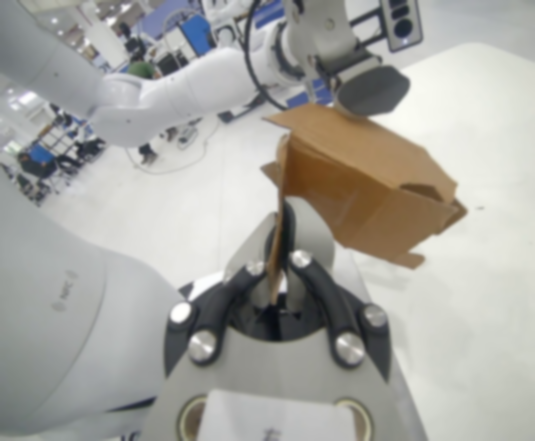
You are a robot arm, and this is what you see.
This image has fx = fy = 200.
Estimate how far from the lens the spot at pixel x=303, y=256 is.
Around 86 mm.

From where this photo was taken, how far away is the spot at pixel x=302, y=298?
Around 84 mm.

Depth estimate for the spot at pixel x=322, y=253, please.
Around 96 mm.

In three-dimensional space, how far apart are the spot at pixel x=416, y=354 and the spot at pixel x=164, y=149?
Around 2975 mm.

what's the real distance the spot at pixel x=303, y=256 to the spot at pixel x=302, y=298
Around 17 mm.

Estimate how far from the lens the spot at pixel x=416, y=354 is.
Around 234 mm.

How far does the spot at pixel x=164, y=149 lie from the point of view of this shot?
Around 2561 mm.

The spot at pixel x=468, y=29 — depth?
Around 1728 mm.

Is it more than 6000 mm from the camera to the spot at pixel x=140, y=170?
No.

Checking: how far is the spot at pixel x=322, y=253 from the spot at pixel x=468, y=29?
Around 3039 mm.

